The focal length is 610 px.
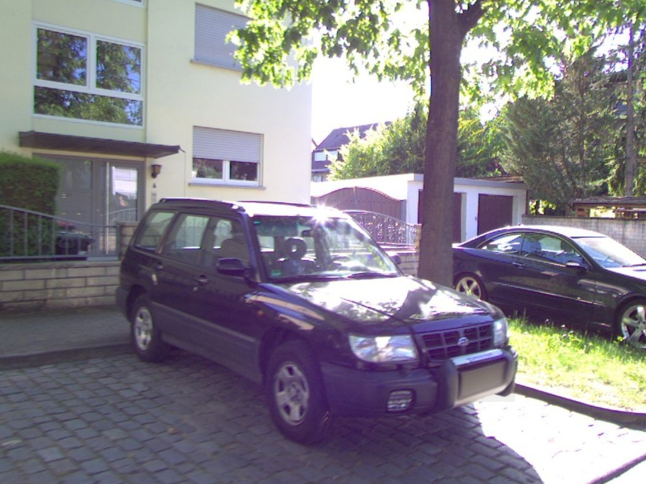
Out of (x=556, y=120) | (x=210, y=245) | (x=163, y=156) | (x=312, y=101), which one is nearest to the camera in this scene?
(x=210, y=245)

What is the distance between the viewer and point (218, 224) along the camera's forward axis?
530 cm

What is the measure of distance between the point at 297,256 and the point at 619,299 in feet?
14.1

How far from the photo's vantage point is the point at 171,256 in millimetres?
5895

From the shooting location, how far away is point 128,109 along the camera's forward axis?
14.5 meters

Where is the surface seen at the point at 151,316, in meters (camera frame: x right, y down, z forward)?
(-1.66, 0.69, 5.98)

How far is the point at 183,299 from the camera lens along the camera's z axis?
17.4 ft

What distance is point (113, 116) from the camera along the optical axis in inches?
600

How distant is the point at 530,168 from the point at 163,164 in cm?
1347

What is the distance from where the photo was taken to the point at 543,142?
20804 millimetres

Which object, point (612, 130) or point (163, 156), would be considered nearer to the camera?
point (163, 156)

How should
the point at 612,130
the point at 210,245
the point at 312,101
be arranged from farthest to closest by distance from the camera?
the point at 612,130
the point at 312,101
the point at 210,245

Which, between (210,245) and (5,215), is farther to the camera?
(5,215)

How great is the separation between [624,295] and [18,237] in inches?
302

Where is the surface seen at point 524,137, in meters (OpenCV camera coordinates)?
(6.80, -3.42, 20.35)

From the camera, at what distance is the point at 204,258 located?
541 cm

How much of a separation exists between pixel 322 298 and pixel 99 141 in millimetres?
9129

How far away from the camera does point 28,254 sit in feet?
25.9

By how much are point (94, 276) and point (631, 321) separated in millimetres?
6901

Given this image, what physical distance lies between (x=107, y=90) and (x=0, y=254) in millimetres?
6386

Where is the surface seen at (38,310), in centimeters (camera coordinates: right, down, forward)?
(-360, 82, 783)

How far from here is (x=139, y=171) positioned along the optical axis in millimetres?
13631

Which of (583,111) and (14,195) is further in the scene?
(583,111)
